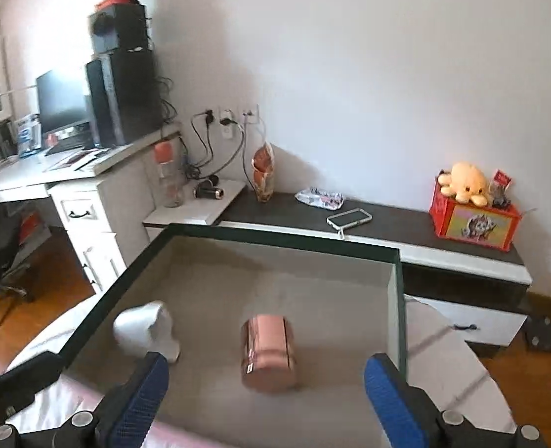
How far does the camera sit from the box near [398, 315]?
1: 244 mm
2: 139 mm
1
Depth to the point at [46, 217], please.
1: 1236 mm
2: 1917 mm
3: 2972 mm
2
Please report the distance between the lens and the yellow plush near [465, 181].
1: 151 mm
2: 273 mm
3: 894 mm
4: 494 mm
3
What's the length of the vector from the dark shelf near [395, 228] to the white desk near [83, 196]?
1: 1102 mm
2: 2340 mm
3: 4969 mm
1
I want to know how far the white desk near [83, 196] is from the camera.
1: 1448 mm
2: 900 mm
2
So how far away from us is the phone near [349, 218] in this picture?
1: 1093 mm
2: 471 mm
3: 717 mm
4: 309 mm
1
Say which is nearer to the lens: the dark shelf near [395, 228] or the point at [76, 138].
1: the dark shelf near [395, 228]
2: the point at [76, 138]
1
